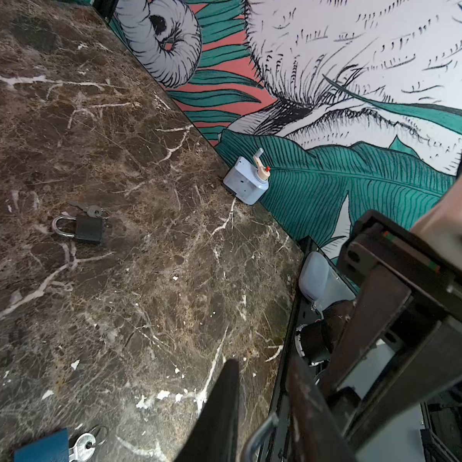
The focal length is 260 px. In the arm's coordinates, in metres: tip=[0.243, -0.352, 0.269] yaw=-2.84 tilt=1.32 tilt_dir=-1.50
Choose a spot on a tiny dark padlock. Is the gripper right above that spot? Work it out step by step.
Tiny dark padlock: pixel (89, 225)
Going straight down, the gripper lands at: (70, 444)
Error right in the image ≈ -0.068 m (as if seen from straight overhead; perspective puts the point's pixel right of the landing spot)
Error up in the image ≈ 0.196 m
Image right, in the arm's axes = (cos(yaw), sin(yaw)) = (cos(-2.84), sin(-2.84)) = (-0.955, -0.297)
Image up, in the arm's axes = (-sin(yaw), cos(yaw)) = (0.297, -0.955)
Move = error right × image right + error up × image up = -0.068 × (-0.955, -0.297) + 0.196 × (0.297, -0.955) = (0.123, -0.167) m
Target = tip + move = (0.243, -0.352) + (0.123, -0.167) = (0.366, -0.519) m
Distance to move = √(0.123² + (-0.167)²) = 0.207 m
Lined up (within 0.02 m)? 0.207 ≥ 0.02, so no
